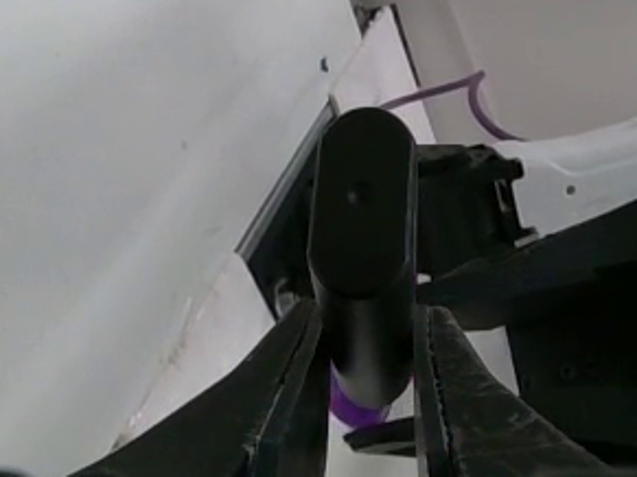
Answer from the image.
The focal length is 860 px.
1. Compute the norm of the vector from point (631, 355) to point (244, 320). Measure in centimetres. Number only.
31.7
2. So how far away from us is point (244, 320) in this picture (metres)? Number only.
0.521
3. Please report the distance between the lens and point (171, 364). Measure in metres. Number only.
0.452
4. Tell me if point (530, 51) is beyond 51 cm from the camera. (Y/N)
Y
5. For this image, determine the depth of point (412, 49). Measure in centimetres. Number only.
85.8
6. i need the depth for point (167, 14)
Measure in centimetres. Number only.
48.9
